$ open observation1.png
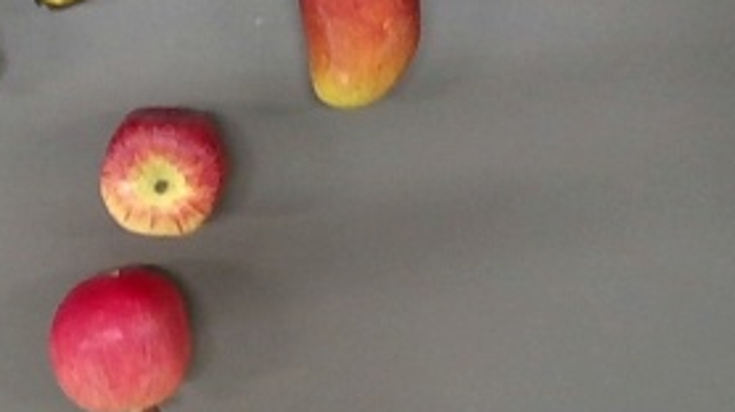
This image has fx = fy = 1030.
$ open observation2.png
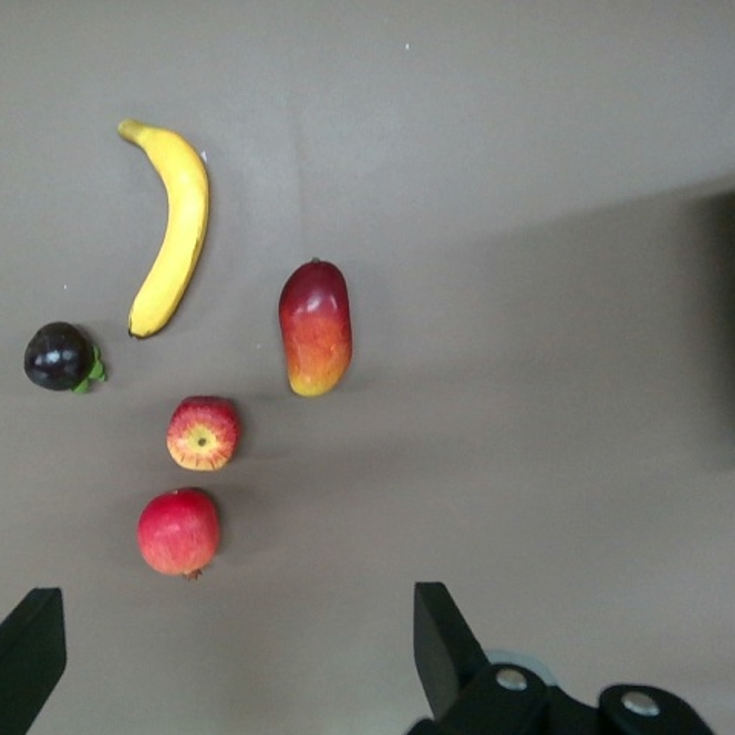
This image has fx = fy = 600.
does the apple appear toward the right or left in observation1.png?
Left
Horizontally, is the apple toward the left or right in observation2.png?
Left
